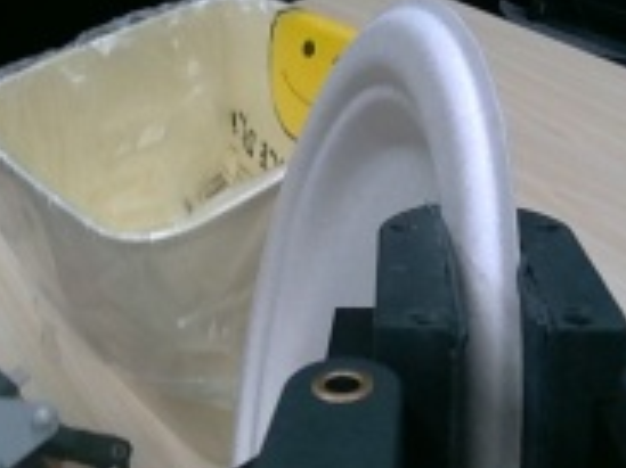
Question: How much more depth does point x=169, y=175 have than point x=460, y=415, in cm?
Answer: 33.2 cm.

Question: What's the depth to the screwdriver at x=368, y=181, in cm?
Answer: This photo doesn't show any screwdriver.

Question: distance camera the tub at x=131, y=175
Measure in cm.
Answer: 39.8 cm.

